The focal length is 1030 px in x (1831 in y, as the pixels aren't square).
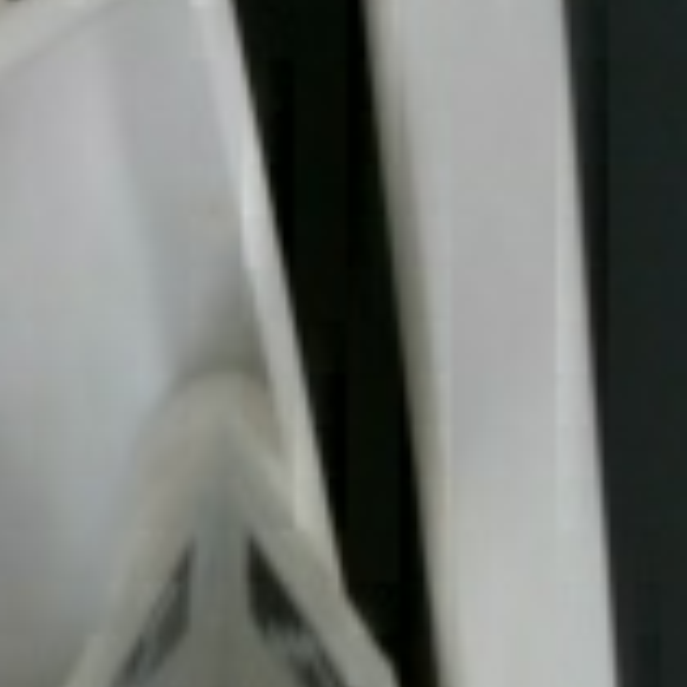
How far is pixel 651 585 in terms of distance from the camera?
0.583 feet

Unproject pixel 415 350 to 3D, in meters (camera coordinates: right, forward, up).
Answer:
(0.010, 0.152, -0.001)

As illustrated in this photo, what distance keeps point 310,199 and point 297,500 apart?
33 mm

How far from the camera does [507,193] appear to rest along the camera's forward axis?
5.42 inches

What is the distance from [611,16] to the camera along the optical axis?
6.51 inches

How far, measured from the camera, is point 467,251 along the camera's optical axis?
0.453 ft

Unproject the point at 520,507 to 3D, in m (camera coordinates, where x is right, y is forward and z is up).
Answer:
(0.024, 0.143, -0.013)

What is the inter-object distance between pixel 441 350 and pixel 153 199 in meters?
0.048

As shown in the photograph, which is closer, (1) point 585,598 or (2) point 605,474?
(1) point 585,598

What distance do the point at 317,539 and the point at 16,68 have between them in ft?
0.199

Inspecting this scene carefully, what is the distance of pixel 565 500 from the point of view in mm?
144

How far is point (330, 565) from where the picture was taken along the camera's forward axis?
0.480 ft

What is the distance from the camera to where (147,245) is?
0.520ft

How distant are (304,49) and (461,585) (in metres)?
0.052

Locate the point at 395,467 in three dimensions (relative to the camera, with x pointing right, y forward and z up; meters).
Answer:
(0.008, 0.169, -0.011)

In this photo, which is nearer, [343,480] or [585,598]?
[585,598]

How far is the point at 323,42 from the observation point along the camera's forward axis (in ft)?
0.522

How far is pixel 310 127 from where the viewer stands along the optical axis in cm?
16.0

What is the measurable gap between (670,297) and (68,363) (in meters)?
0.096
